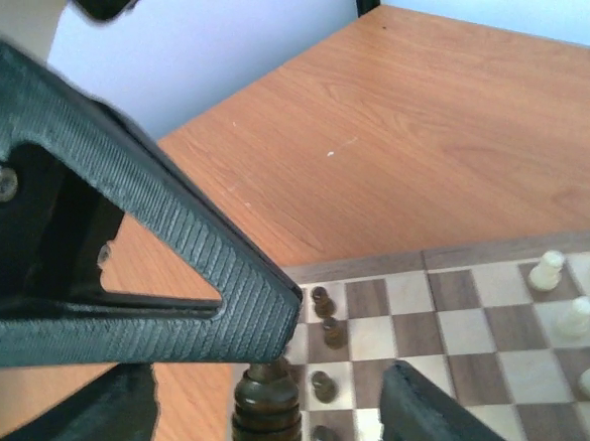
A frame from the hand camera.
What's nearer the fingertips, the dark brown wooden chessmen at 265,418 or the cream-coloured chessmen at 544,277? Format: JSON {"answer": "dark brown wooden chessmen"}
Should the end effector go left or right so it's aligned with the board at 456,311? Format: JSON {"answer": "right"}
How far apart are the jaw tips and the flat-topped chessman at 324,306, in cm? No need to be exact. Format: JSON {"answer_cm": 19}
